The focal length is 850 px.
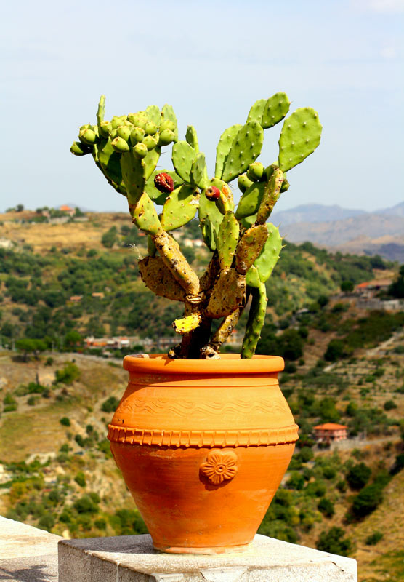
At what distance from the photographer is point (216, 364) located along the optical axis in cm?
310

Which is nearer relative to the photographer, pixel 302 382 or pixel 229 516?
pixel 229 516

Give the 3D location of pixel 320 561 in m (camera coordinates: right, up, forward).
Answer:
(0.42, -0.96, 3.02)

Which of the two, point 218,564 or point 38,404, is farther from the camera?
point 38,404

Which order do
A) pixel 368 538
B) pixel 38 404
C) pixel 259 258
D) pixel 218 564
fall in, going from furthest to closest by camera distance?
1. pixel 38 404
2. pixel 368 538
3. pixel 259 258
4. pixel 218 564

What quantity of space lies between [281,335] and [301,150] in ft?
201

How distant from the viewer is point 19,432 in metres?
45.5

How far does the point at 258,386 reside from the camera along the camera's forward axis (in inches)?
125

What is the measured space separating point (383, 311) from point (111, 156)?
206 ft

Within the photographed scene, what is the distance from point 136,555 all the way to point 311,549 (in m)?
0.68

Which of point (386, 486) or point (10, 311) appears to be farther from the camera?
point (10, 311)

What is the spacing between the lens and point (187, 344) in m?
3.60

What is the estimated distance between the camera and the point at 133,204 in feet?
10.9

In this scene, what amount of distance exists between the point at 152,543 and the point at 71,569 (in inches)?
13.3

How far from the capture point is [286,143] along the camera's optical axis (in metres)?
3.43

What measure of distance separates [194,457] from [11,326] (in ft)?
227

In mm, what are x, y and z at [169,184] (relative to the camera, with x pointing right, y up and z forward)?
(-137, 451, 3590)

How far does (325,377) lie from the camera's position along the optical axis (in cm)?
5628

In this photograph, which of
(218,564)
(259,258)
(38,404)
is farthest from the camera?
(38,404)

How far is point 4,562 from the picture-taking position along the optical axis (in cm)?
396

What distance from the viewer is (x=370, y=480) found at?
4519 centimetres

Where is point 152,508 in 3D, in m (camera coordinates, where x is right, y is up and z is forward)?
(-0.18, -0.81, 3.14)

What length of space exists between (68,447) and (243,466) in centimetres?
4279
